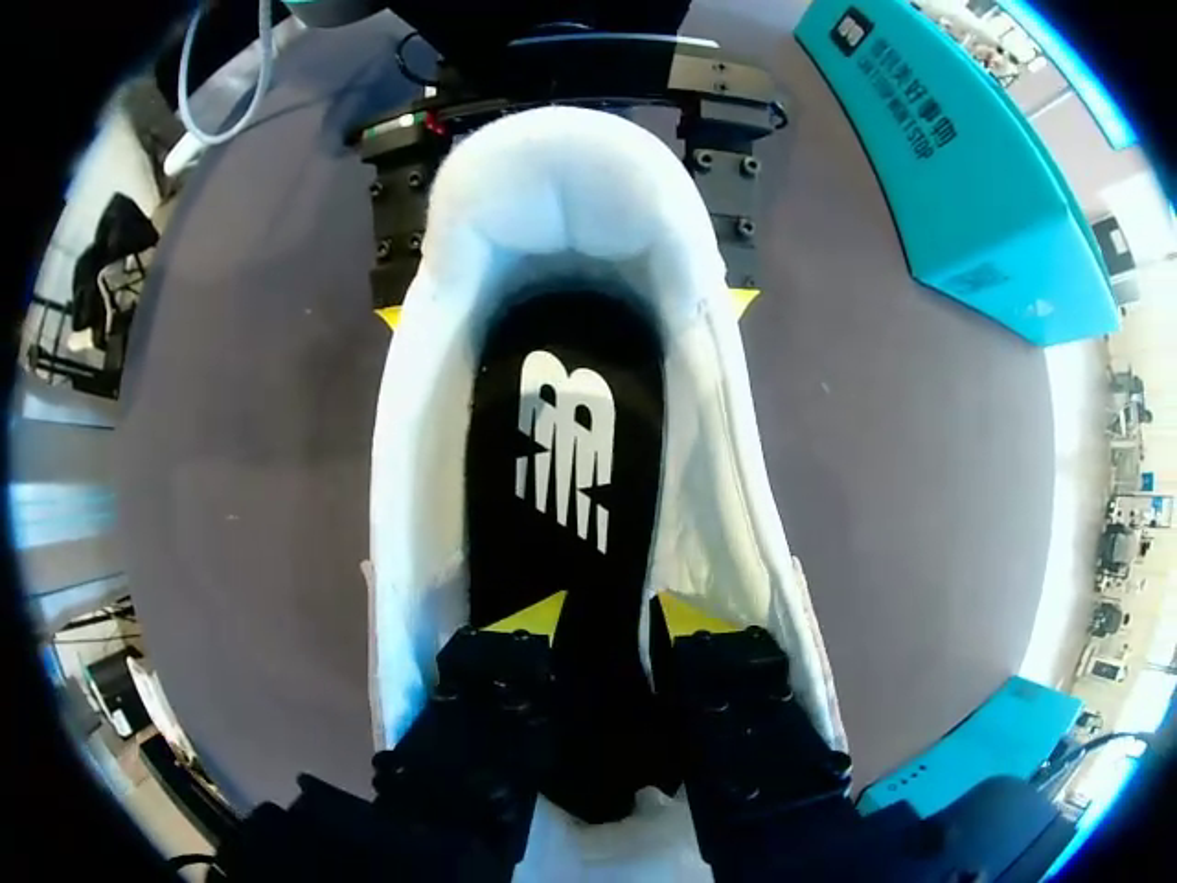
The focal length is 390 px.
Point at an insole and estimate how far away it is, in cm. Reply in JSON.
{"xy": [571, 400], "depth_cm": 11.3}
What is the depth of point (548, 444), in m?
0.11
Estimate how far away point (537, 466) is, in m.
0.11
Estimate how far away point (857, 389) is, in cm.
17.7
